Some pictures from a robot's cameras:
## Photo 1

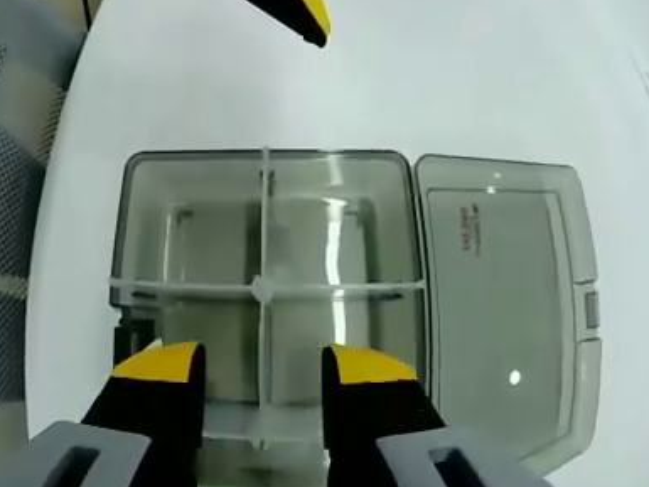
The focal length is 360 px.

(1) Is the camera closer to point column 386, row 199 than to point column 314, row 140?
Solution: Yes
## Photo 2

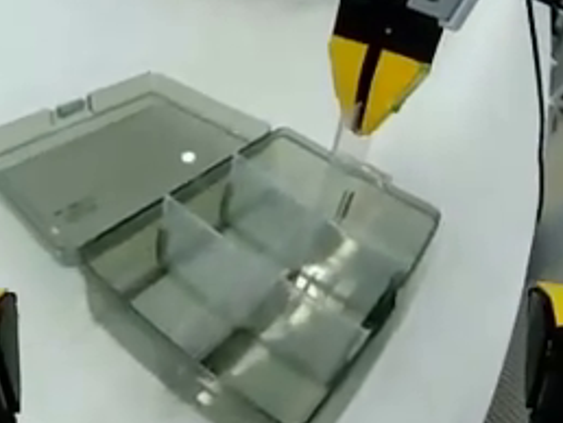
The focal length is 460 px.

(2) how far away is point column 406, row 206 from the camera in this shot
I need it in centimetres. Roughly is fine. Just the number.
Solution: 26
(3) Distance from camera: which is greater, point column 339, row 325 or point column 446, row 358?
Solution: point column 446, row 358
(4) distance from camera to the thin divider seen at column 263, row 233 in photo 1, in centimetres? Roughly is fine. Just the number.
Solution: 17
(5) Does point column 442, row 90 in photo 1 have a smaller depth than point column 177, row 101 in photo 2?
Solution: Yes
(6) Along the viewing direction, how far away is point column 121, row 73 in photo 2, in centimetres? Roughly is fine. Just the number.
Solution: 38
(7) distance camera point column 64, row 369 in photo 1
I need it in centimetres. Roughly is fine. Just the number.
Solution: 14
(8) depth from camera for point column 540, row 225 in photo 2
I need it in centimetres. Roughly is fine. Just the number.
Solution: 36
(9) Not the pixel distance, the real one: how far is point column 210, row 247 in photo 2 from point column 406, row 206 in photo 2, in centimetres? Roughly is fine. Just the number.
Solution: 12
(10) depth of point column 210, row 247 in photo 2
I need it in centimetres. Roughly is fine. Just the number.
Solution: 21
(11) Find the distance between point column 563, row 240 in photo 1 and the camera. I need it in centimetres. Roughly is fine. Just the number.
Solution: 16
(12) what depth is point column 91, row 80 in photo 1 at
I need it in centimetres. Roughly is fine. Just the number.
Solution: 18
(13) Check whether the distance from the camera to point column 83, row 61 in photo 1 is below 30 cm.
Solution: Yes
